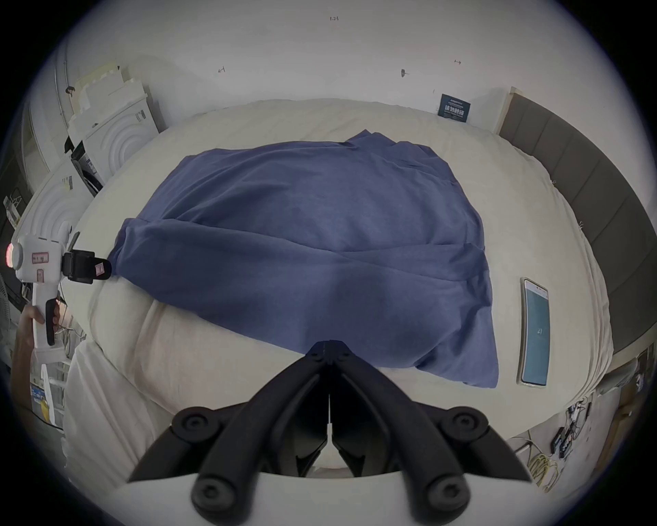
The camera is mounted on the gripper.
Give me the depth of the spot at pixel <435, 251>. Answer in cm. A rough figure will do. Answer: 21 centimeters
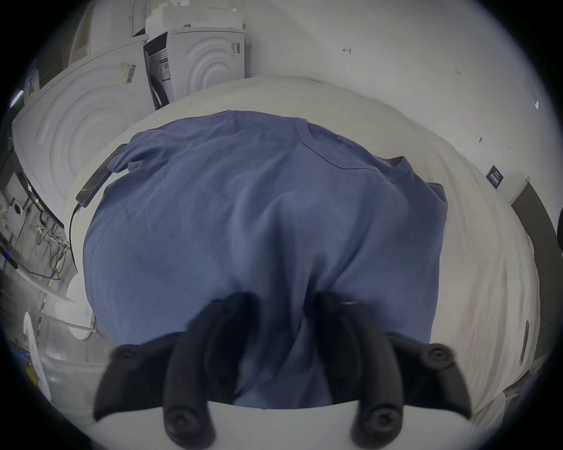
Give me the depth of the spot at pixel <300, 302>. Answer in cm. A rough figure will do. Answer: 12 centimeters
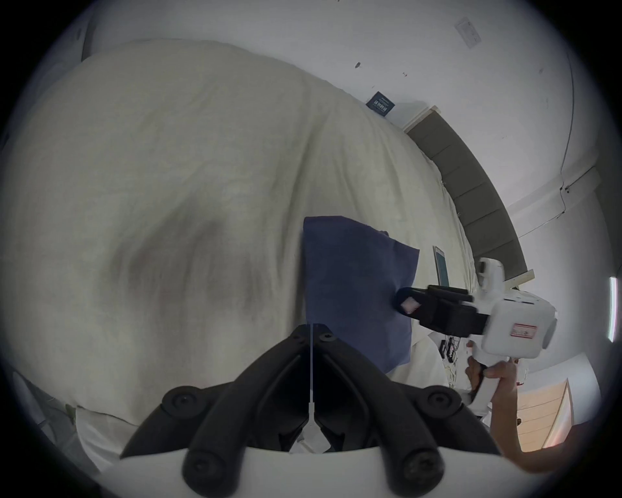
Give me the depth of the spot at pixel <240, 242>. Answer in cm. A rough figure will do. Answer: 19 centimeters
